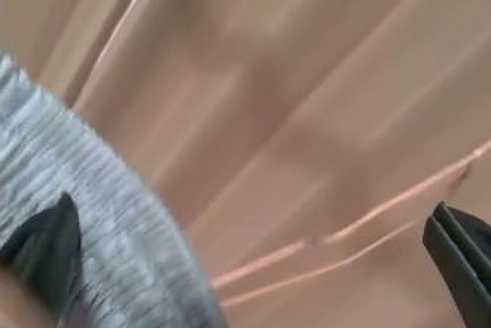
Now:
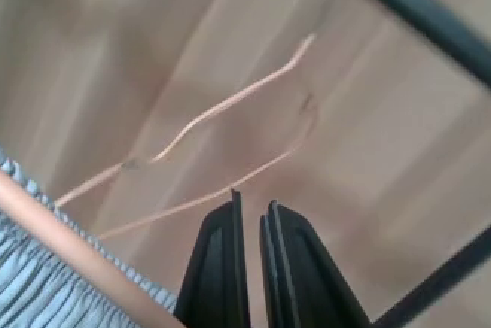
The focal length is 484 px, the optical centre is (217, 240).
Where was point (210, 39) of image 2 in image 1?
[345, 91]
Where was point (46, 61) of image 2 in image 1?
[172, 79]
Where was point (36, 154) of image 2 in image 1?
[136, 164]
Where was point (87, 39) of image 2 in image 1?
[218, 66]
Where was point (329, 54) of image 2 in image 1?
[469, 131]
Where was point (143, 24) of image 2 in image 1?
[280, 63]
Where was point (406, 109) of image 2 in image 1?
out of view
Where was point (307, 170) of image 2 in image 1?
[412, 242]
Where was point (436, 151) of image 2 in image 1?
out of view
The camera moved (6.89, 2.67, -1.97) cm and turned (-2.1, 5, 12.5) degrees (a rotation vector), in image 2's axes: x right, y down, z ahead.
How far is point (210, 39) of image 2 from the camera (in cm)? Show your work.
Match in image 1: (345, 91)
Lens distortion: small
With the camera's turn undone = (345, 91) rotated by (2.1, -5, -12.5) degrees = (266, 54)
Parallax in x = 266 - 210 = 56 px
Pixels from centre = 266 - 217 = 49 px
Depth = (focal length * move right - pixels from centre * move ahead) / parallax = (484 * 6.89 - 49 * (-1.97)) / 56 = (3334.76 - (-96.53)) / 56 = 3431.29 / 56 = 61.3 cm
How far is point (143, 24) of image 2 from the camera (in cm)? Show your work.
Match in image 1: (280, 63)
Lens distortion: small
With the camera's turn undone = (280, 63) rotated by (2.1, -5, -12.5) degrees = (196, 38)
Parallax in x = 196 - 143 = 53 px
Pixels from centre = 196 - 217 = -21 px
Depth = (focal length * move right - pixels from centre * move ahead) / parallax = (484 * 6.89 - (-21) * (-1.97)) / 53 = (3334.76 - 41.37) / 53 = 3293.39 / 53 = 62.1 cm
